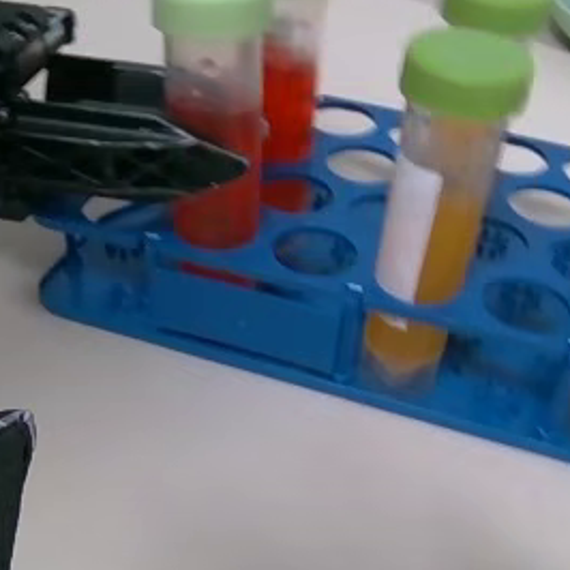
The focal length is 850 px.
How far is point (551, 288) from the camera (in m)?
0.270
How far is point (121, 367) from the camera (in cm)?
29.2
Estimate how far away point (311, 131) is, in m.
0.317
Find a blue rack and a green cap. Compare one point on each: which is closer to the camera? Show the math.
Blue rack: at (523, 341), depth: about 25.1 cm
Green cap: at (466, 73), depth: about 21.4 cm
Depths: 21.4 < 25.1
Closer: green cap
